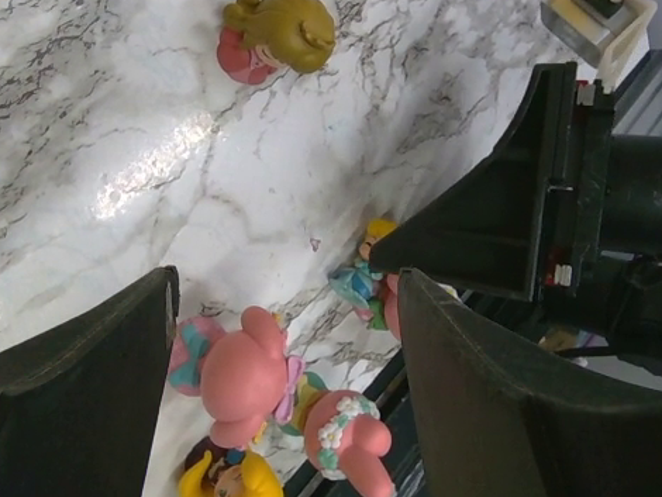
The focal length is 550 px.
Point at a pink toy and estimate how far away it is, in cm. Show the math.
Position in the image: (241, 372)
Edge pixels: (195, 395), (285, 343)
Size in pixels = √((285 − 195)² + (395 − 343)²) = 104 px
Actual size ≈ 4.4 cm
Distance = focal length × actual size ÷ size in pixels = 550 × 4.4 ÷ 104 = 23.3 cm
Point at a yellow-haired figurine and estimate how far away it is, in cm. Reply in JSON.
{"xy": [231, 485], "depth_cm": 24.9}
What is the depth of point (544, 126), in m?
0.234
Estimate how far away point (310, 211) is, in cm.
30.2
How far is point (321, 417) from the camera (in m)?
0.278
